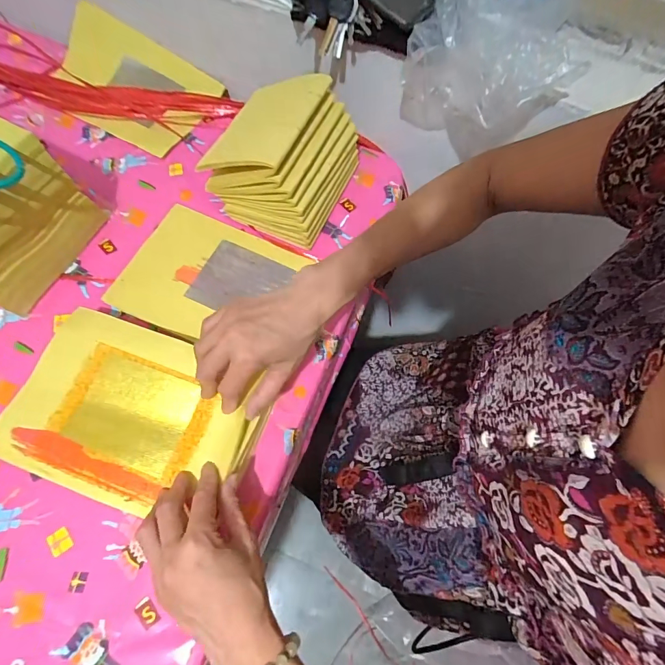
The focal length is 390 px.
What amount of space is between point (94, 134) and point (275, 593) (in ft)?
3.568

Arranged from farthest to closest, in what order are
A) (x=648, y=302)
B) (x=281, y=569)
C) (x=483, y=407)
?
1. (x=281, y=569)
2. (x=483, y=407)
3. (x=648, y=302)

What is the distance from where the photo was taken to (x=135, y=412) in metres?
0.378

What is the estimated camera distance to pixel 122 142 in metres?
0.560

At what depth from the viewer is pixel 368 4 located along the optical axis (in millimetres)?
443

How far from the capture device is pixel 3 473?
38.3 cm

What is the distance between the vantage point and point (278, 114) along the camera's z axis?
43.7 cm

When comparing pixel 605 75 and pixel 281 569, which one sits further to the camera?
pixel 281 569

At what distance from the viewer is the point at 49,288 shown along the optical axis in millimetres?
459

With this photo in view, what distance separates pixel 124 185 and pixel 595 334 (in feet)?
1.860

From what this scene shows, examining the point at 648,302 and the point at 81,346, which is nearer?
the point at 648,302

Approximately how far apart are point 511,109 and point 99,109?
0.556 meters

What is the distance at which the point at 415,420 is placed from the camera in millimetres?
524

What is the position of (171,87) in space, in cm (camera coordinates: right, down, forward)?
(-25.7, -39.1, 61.7)

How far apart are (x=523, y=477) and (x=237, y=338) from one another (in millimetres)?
234

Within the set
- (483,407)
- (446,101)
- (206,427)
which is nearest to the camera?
(483,407)

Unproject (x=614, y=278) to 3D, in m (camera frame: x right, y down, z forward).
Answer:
(0.173, -0.033, 0.238)

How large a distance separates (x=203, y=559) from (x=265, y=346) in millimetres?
163

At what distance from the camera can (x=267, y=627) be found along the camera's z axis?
0.277m

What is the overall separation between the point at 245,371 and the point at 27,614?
0.290 meters

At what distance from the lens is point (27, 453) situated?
35.7 centimetres

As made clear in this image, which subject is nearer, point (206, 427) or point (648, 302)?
point (648, 302)

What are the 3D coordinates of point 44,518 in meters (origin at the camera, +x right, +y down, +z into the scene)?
(-0.276, 0.178, 0.371)
